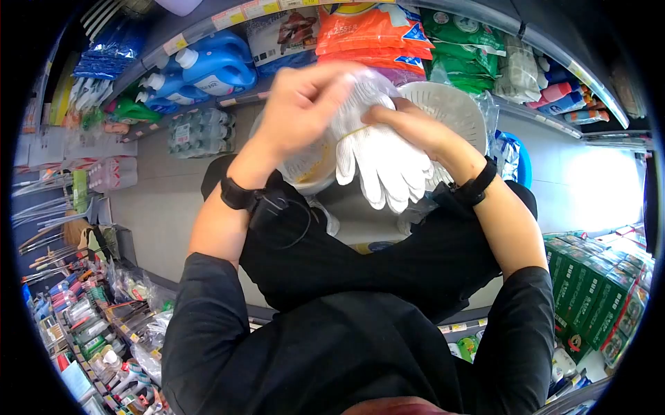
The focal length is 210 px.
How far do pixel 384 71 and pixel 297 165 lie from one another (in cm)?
40.4

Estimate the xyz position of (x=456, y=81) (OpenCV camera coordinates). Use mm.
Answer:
(382, -393, 523)

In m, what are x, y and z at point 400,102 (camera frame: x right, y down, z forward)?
(0.098, -0.157, 0.294)

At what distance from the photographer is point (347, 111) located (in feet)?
0.948

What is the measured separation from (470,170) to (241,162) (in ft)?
0.965

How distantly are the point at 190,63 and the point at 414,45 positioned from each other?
1.941 ft

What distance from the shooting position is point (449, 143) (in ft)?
0.808

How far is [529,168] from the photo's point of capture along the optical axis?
569 millimetres

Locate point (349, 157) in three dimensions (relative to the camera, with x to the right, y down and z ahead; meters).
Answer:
(0.018, -0.068, 0.312)

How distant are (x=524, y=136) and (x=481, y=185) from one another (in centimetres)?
150.0

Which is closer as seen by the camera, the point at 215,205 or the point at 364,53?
the point at 215,205

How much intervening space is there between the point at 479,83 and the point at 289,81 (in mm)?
680

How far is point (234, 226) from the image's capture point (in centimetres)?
28.2

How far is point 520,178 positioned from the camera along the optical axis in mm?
585

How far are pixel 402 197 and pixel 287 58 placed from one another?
0.596 m

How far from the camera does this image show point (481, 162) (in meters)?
0.236

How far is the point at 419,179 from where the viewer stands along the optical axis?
293 millimetres

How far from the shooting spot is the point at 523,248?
0.216m

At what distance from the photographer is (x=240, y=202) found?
26.1 cm
